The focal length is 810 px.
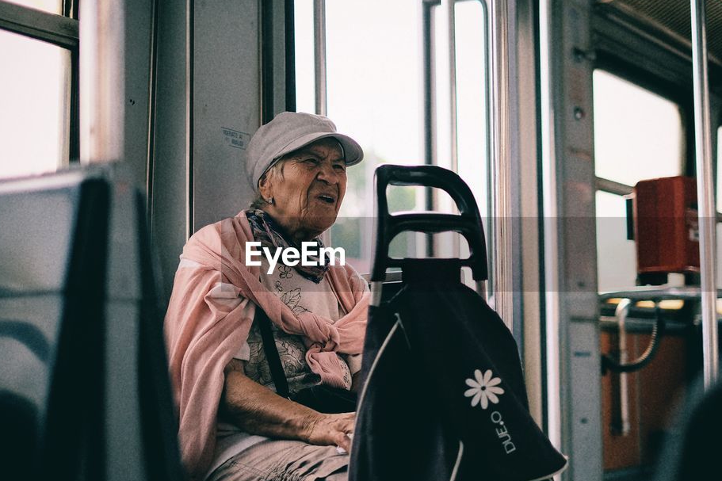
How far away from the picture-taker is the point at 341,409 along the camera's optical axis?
1895mm

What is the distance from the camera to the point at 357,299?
7.19 ft

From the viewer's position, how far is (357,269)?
233 centimetres

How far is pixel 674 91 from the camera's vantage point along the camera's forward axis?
4971 millimetres

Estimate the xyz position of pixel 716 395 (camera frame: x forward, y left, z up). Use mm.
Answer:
(450, -201, -87)

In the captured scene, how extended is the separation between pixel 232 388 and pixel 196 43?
0.89 m

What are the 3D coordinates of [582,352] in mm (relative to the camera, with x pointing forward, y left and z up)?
(3608, -1001, -504)

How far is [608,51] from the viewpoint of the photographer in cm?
431

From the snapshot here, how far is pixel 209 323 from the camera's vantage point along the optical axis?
5.65 ft

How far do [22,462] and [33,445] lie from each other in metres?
0.02

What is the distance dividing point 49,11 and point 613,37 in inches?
130

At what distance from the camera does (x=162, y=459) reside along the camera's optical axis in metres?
0.56

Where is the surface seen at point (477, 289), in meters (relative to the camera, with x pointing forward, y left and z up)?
(1.70, -0.25, -0.10)

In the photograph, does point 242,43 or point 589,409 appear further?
point 589,409

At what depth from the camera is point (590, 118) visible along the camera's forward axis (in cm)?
382

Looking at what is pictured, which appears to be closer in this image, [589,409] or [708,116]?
[708,116]

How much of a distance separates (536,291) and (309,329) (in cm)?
178

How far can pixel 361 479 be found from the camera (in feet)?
4.33

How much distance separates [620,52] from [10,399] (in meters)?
4.35

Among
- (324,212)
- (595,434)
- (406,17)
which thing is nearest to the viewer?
(324,212)

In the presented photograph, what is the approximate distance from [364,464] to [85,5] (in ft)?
3.93

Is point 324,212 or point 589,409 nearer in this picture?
point 324,212

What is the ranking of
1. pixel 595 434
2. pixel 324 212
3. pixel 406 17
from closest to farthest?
1. pixel 324 212
2. pixel 406 17
3. pixel 595 434
